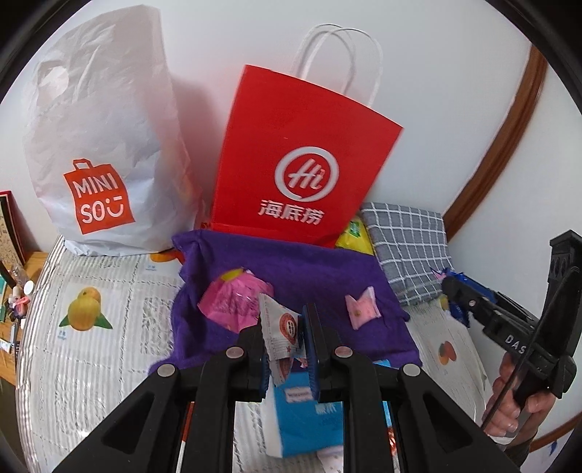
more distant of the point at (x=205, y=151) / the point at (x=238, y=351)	the point at (x=205, y=151)
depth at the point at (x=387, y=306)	35.2 cm
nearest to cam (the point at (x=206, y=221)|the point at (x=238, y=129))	the point at (x=238, y=129)
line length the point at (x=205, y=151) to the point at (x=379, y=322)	41.2 cm
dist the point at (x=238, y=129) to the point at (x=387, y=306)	35.0 cm
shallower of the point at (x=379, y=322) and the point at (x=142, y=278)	the point at (x=142, y=278)
